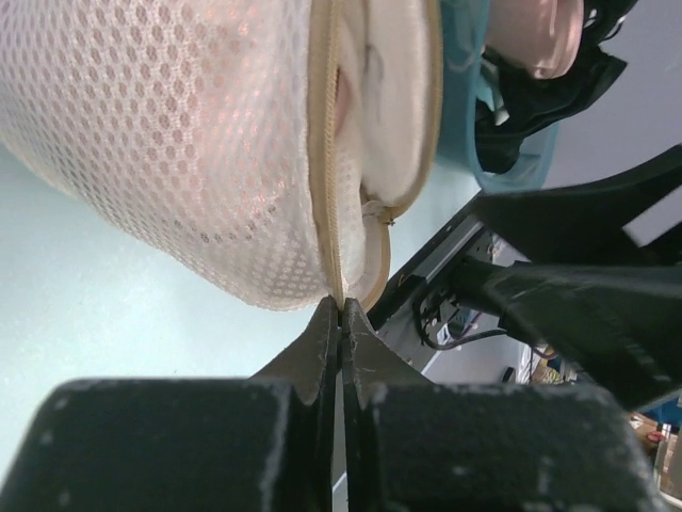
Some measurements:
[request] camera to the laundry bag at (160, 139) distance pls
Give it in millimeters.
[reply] 120
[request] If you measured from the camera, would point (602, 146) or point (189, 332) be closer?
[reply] point (189, 332)
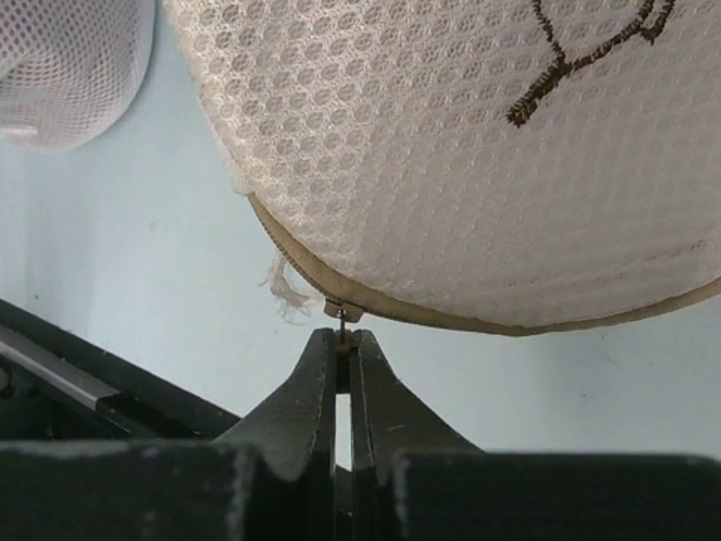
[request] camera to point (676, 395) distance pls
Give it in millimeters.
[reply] 211
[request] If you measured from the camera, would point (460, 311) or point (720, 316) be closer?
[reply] point (460, 311)
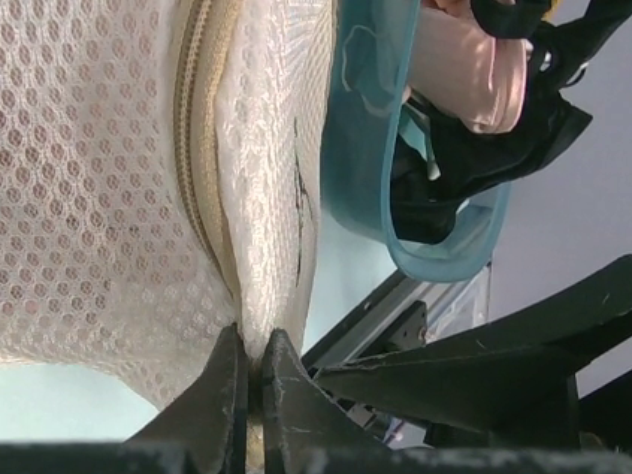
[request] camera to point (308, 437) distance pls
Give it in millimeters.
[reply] 80
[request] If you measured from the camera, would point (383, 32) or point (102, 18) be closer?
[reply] point (102, 18)
